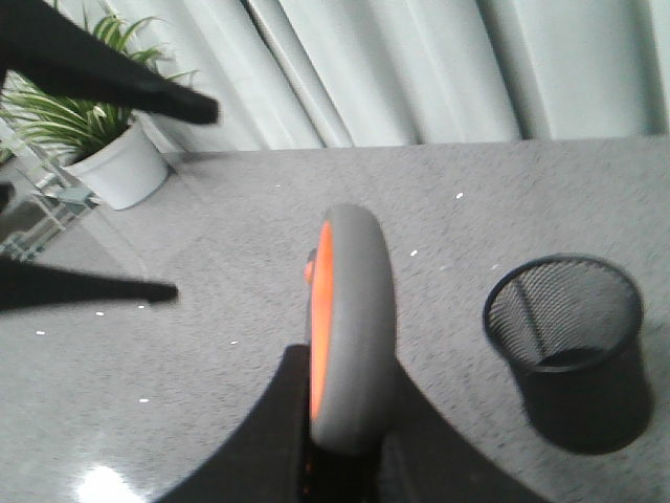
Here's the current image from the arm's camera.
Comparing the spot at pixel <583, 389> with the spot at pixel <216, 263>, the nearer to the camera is the spot at pixel <583, 389>.
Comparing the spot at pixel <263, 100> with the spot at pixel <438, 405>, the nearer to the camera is the spot at pixel <438, 405>.
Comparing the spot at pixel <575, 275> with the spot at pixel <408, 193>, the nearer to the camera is the spot at pixel <575, 275>.
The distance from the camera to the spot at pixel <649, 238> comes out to 43.3 centimetres.
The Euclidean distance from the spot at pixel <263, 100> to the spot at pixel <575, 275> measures 64.9 centimetres.
